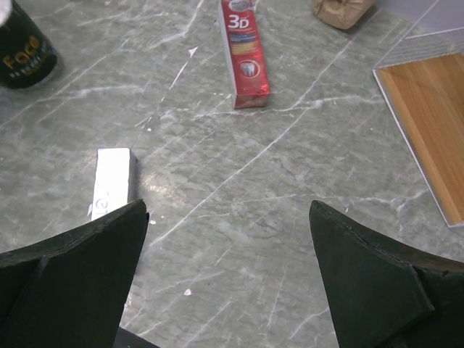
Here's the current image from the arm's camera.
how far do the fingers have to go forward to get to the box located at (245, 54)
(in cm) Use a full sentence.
Depth-wise, along the approach, the box located at (245, 54) lies in front of the fingers by 35.4 centimeters.

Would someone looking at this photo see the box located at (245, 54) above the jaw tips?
Yes.

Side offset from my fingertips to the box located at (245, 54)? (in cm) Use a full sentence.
The off-center distance of the box located at (245, 54) from the gripper centerline is 1.5 centimeters right.

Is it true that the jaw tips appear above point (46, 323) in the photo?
Yes.

